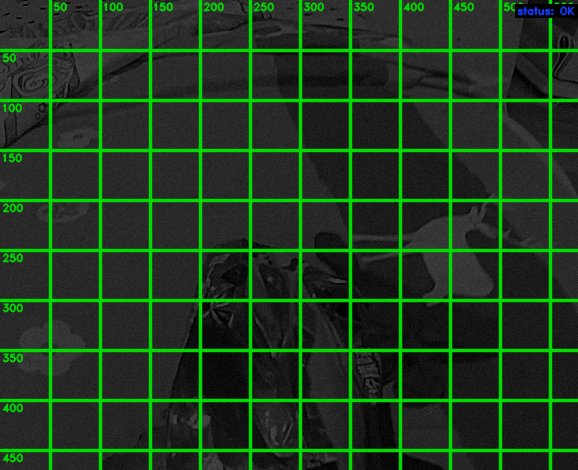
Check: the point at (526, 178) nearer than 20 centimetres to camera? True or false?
false
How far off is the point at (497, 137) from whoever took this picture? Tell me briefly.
Somewhere near 52 centimetres.
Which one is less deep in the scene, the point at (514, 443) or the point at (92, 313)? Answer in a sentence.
The point at (514, 443) is closer.
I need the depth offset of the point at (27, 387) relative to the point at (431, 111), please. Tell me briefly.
Approximately -26 centimetres.
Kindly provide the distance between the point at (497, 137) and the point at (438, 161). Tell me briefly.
Estimated: 10 centimetres.
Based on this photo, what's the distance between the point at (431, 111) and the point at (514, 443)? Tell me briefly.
About 38 centimetres apart.
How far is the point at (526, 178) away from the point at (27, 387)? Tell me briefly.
Estimated: 45 centimetres.
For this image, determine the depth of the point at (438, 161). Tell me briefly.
Around 47 centimetres.
